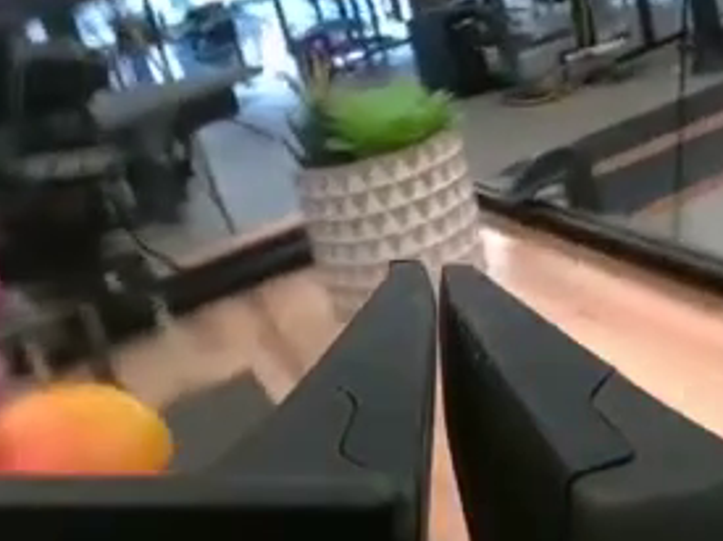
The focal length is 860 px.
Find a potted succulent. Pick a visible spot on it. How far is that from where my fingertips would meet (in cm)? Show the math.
Where the fingertips would meet: pixel (438, 295), depth ≈ 10.9 cm
Potted succulent: pixel (387, 206), depth ≈ 60.3 cm
Forward = object depth − fingertip depth = 60.3 − 10.9 = 49.4 cm
Right of the fingertips ≈ 1.2 cm
Down from the fingertips ≈ 2.1 cm
Distance = √(forward² + right² + down²) = √(49.4² + 1.2² + 2.1²) = 49.5 cm
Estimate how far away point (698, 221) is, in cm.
279.9
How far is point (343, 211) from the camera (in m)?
0.608
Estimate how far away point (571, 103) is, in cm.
424.5
